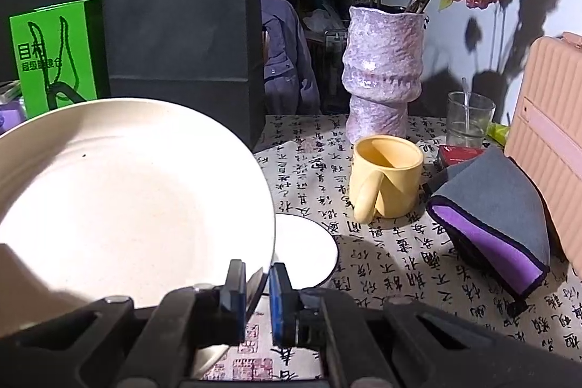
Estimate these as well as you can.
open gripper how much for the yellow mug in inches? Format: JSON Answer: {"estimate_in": 4}
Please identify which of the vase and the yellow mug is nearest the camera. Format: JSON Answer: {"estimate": "yellow mug"}
